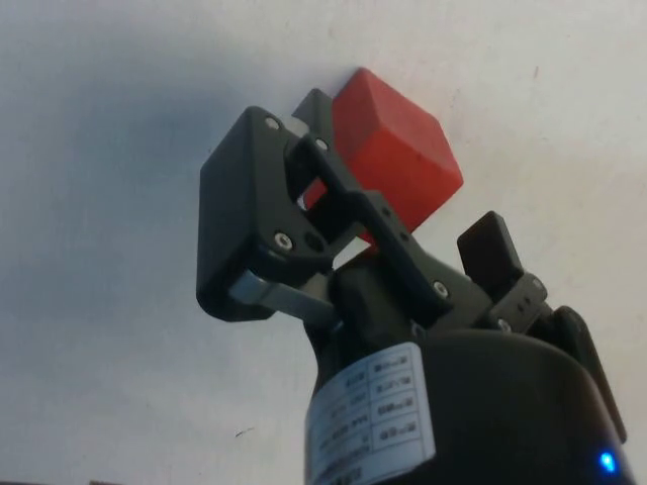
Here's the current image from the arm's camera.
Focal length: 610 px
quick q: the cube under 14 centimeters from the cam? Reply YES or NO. NO
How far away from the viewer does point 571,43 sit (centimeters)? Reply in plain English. The estimated depth of point 571,43 from the camera is 27.7 centimeters.
